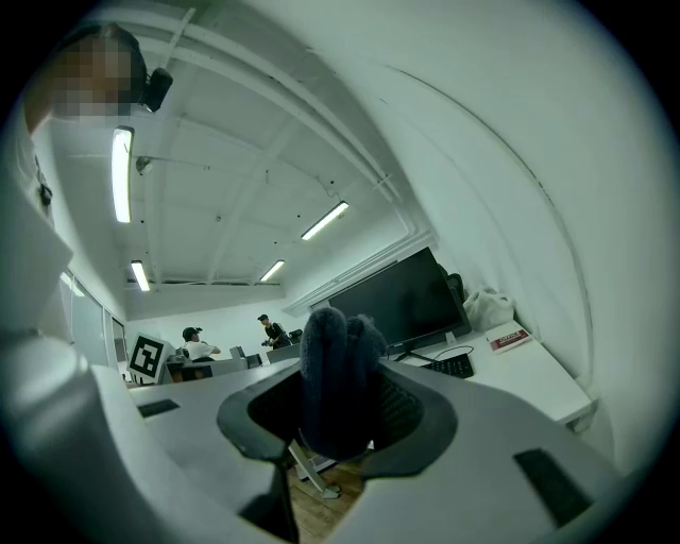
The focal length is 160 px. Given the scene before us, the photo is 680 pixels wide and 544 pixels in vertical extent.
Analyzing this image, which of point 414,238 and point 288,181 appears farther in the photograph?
point 414,238

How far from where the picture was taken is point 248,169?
195.6 centimetres

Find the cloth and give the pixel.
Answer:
(338, 383)

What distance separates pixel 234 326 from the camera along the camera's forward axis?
424.5 centimetres

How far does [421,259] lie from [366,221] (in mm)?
3554

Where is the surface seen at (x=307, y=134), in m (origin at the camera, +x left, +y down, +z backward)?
(0.451, -2.014, -1.807)

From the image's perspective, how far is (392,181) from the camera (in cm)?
279.0

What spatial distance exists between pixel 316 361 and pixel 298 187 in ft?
10.513

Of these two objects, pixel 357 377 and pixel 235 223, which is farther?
pixel 235 223

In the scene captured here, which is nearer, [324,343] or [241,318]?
[324,343]

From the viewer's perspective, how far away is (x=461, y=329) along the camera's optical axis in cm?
61.9

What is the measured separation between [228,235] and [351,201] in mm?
2764

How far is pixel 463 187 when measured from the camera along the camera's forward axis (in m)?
0.511

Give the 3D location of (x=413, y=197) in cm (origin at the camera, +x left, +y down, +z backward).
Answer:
(-164.7, -177.2, -316.2)

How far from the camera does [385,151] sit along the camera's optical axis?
221.5cm

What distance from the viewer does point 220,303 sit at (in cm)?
430.0

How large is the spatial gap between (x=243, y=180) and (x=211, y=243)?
1837mm

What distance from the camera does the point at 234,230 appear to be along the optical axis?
2.842m
